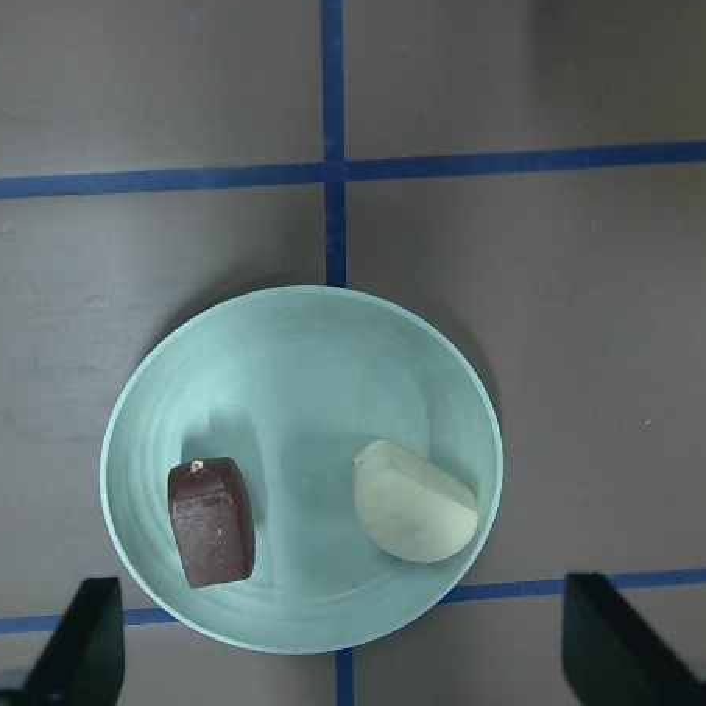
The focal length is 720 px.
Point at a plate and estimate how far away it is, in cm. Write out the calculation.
Position in the image: (282, 379)
Endpoints: (100, 469), (501, 469)
Span in the image = 501 - 100 = 401 px
Real span: about 19.6 cm
Distance from the camera = focal length * real span / span in the image = 720 * 19.6 / 401 = 35.2 cm
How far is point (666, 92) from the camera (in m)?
0.336
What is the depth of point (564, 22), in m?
0.327
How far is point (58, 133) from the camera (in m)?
0.331
